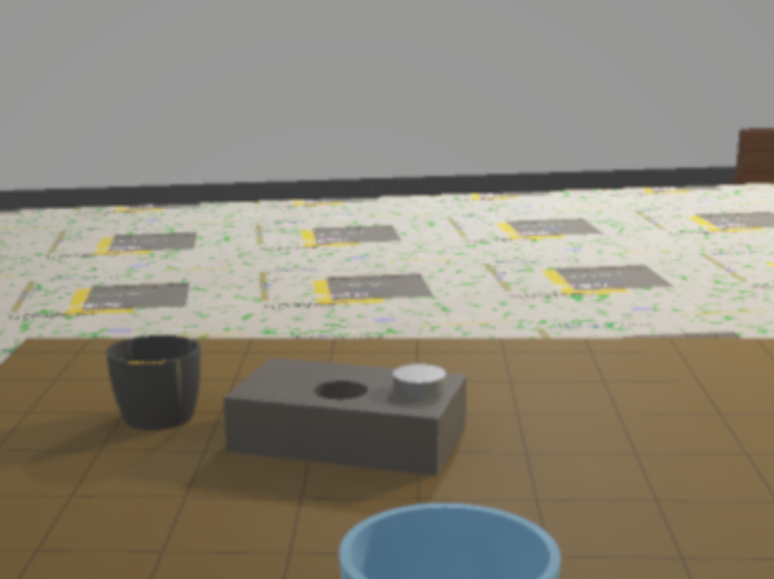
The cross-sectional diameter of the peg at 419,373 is 0.027 meters.
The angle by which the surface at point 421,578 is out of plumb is 37°.
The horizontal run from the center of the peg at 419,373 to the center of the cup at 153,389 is 0.149 meters.
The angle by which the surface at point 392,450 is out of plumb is 0°.
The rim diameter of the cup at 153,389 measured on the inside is 0.048 meters.
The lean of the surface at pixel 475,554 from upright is 21°.
